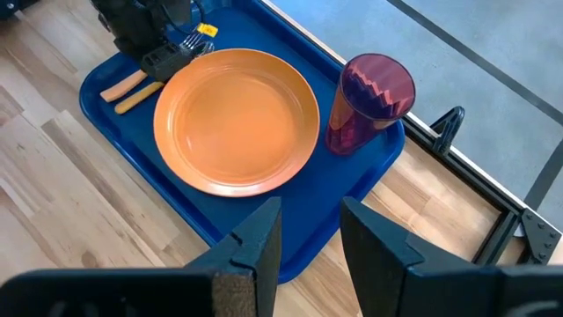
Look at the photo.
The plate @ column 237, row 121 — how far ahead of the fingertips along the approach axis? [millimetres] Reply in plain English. The remaining forward travel before the fingers are even with the plate @ column 237, row 121 is 358 millimetres.
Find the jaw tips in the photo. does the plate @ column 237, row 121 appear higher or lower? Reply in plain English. The plate @ column 237, row 121 is higher in the photo.
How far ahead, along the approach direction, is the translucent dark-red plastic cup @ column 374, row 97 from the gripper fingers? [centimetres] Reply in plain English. Projected onto the approach axis, the distance from the fingertips to the translucent dark-red plastic cup @ column 374, row 97 comes to 23.6 centimetres.
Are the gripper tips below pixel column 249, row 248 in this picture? No.
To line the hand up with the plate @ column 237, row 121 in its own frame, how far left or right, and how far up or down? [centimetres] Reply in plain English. The alignment correction needed for the plate @ column 237, row 121 in the end effector's frame is 9.1 centimetres left and 5.0 centimetres down.
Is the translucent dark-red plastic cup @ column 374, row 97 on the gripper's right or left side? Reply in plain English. The translucent dark-red plastic cup @ column 374, row 97 is positioned to the gripper's right.
